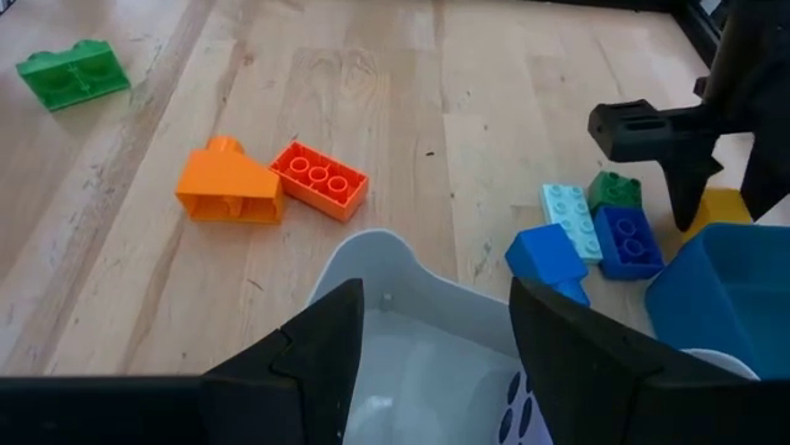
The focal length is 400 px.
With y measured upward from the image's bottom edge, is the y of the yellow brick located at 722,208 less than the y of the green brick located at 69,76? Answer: yes
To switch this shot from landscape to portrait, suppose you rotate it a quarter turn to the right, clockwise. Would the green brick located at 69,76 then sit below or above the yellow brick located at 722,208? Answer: above
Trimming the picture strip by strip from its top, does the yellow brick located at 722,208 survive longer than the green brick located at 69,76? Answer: yes
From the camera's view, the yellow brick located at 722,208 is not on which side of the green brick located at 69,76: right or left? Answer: left
